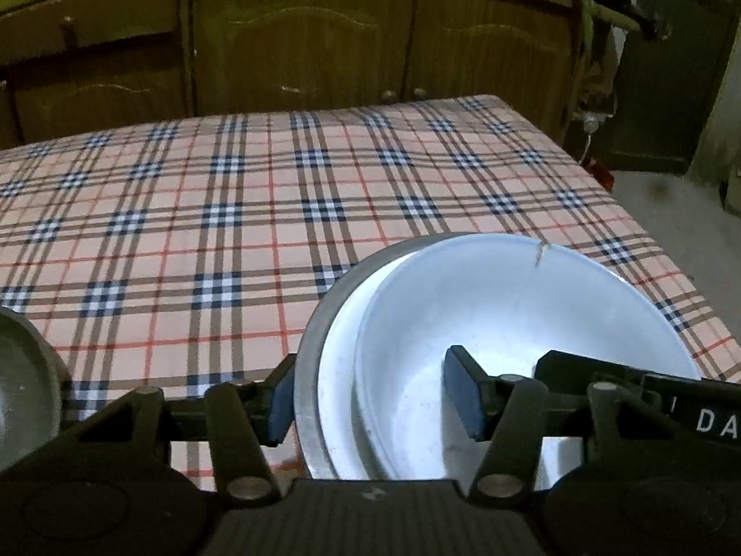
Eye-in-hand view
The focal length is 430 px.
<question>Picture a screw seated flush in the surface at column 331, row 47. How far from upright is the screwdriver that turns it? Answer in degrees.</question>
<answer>86°</answer>
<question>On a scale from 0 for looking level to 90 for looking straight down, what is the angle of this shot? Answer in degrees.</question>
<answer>44°</answer>
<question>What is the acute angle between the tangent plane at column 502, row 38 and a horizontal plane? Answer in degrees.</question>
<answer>87°</answer>
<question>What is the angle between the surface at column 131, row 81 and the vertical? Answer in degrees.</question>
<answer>3°</answer>
